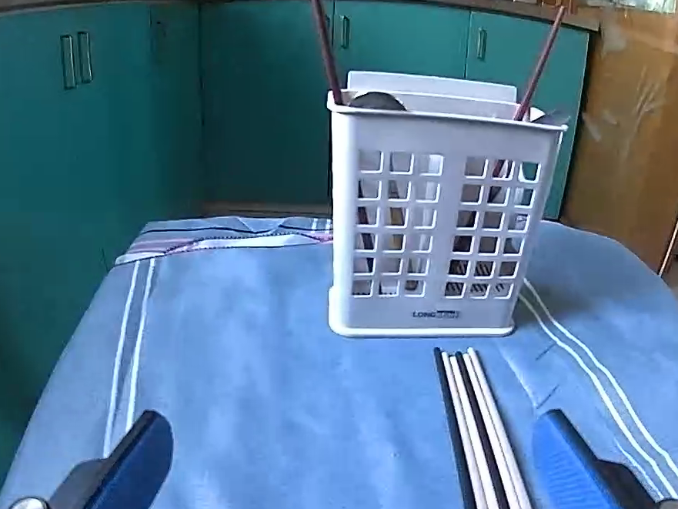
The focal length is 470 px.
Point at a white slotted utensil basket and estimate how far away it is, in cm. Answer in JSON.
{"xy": [441, 225], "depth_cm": 28.7}
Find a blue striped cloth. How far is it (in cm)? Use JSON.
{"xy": [275, 410], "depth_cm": 27.0}
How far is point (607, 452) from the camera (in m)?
0.243
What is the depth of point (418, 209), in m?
0.283
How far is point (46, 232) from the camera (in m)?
0.661
